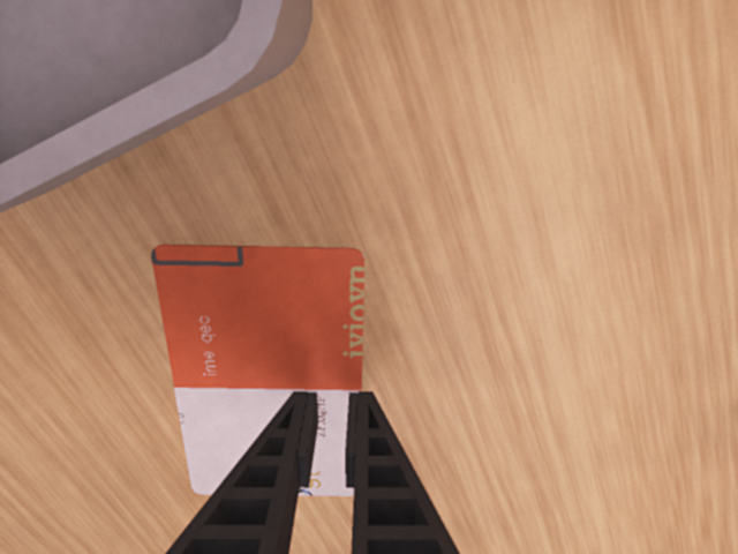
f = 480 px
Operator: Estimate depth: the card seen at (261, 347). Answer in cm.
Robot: 13.4 centimetres
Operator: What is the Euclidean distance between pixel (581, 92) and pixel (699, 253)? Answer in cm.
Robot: 5.3 centimetres
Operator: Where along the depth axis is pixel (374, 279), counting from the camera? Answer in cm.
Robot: 12.6 centimetres
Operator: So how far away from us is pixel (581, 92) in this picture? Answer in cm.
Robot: 10.8 centimetres
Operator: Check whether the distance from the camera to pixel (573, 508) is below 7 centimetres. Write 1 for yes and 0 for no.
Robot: 0
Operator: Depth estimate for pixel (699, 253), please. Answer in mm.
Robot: 124 millimetres
